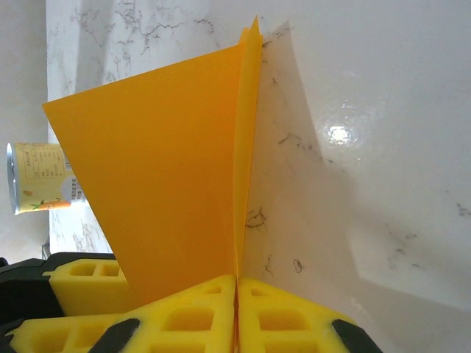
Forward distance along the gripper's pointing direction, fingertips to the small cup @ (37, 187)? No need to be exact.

7 in

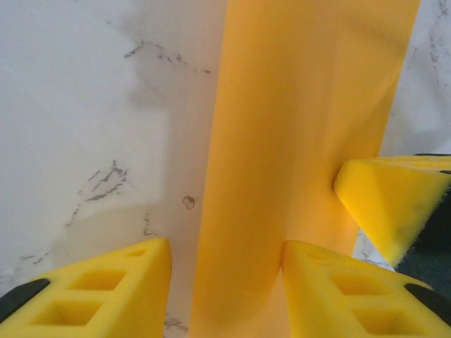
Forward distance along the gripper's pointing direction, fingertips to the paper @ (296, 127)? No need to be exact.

1 in

